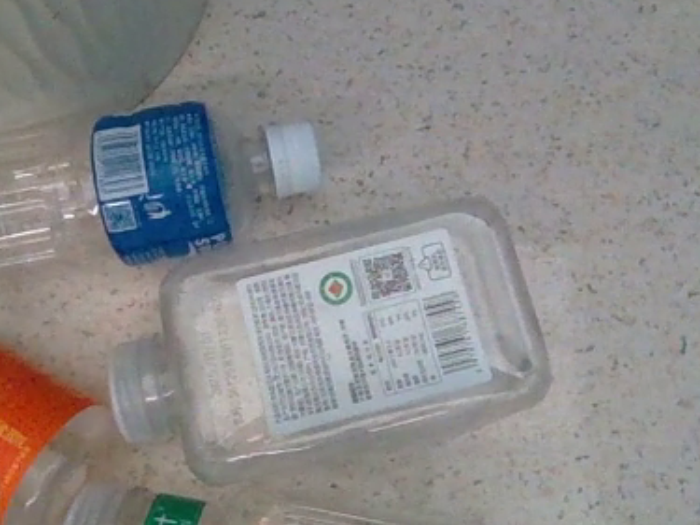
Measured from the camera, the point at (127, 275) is 33.1 cm away.
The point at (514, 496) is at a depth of 31.5 cm.
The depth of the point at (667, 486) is 31.7 cm.
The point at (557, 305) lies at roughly 33.3 cm from the camera.
